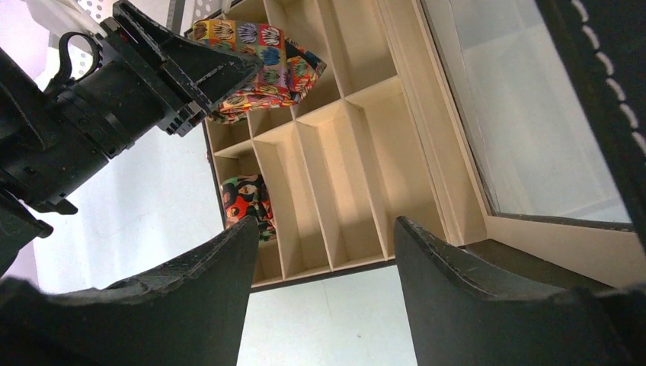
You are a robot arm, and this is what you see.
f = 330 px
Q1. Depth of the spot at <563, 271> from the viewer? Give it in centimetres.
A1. 15.9 centimeters

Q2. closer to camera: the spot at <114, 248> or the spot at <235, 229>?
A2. the spot at <235, 229>

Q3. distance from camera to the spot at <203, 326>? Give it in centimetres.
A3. 8.6 centimeters

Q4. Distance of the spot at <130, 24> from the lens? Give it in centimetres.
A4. 24.2 centimeters

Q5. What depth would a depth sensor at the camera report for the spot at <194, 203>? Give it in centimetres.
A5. 48.3 centimeters

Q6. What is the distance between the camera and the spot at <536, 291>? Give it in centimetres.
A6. 6.5 centimeters

